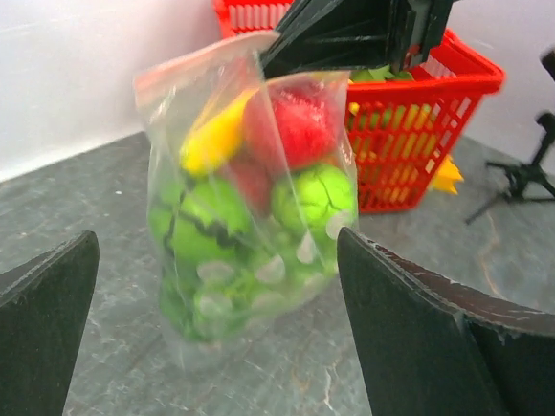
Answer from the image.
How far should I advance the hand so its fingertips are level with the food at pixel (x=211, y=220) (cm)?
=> About 9.3 cm, forward only.
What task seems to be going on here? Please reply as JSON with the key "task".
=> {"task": "moving a clear bag of colourful produce-like items near a red basket"}
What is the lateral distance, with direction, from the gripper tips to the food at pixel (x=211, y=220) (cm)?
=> From here, 0.5 cm left.
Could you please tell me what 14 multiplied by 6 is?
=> It is 84.
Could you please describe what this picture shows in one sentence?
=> A clear plastic bag filled with red, yellow and green items that look like produce is held up by a black gripper above a grey surface, with a red plastic basket behind it.
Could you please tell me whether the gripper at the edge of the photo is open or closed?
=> The gripper at the bottom edge of the photo is open.
